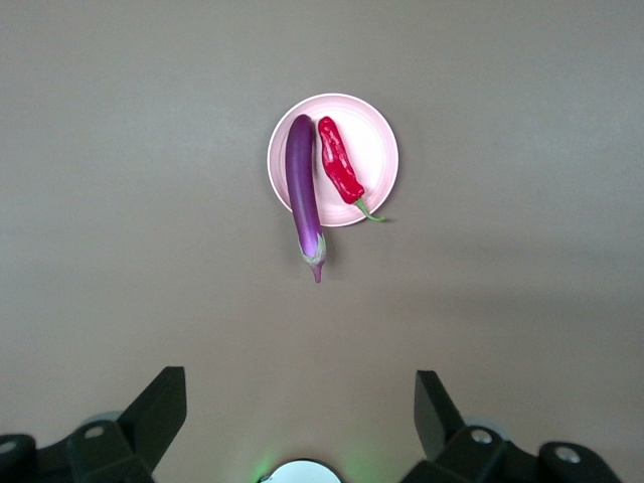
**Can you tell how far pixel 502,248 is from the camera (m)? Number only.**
0.615

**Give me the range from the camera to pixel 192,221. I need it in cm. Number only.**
64.9

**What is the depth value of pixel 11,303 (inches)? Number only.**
27.5

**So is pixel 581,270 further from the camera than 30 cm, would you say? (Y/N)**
Y

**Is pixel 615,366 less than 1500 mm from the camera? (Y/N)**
Y

